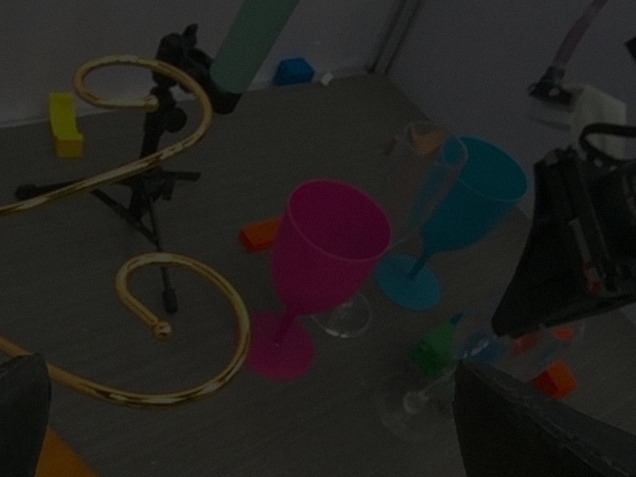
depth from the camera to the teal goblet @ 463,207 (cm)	61.9
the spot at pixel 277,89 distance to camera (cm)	91.8
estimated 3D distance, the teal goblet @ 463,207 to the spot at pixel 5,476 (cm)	53.8
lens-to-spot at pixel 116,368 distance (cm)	55.4
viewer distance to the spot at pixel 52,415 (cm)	50.7
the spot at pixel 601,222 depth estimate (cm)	43.3
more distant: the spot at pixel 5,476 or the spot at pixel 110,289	spot at pixel 110,289
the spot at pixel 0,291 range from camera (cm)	56.6
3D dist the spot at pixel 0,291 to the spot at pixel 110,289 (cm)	9.2
